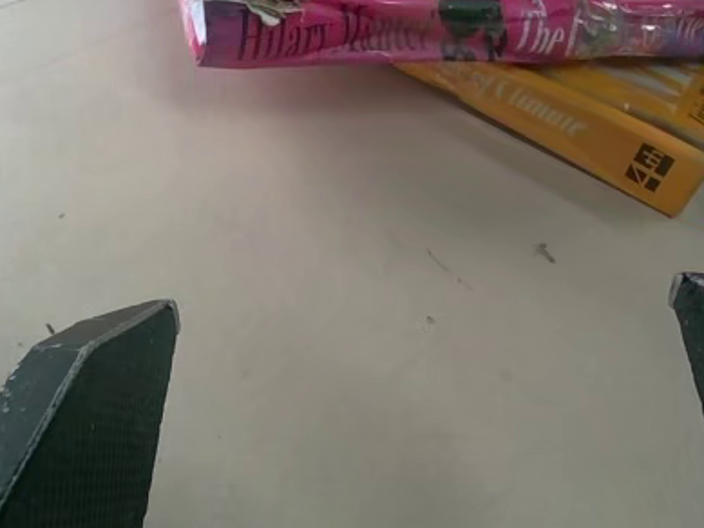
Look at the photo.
Prompt: Which is the more distant of point (247, 281) and point (531, 501)? Return JSON.
Response: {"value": "point (247, 281)"}

Prompt: What distance is point (181, 219) from the camera at? Report lengths in inches. No need to be exact. Return JSON.
Response: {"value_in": 7}

Prompt: i need the depth for point (428, 360)
Report lengths in inches. No need to be exact. Return JSON.
Response: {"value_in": 7}

Prompt: Find the distance between point (462, 235) and the camera. Report lengths in inches. No need to be exact. Return JSON.
Response: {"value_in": 8}

Prompt: Distance, point (462, 235) to point (181, 219)? Report lengths in inches. No need to be exact. Return JSON.
Response: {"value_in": 3}

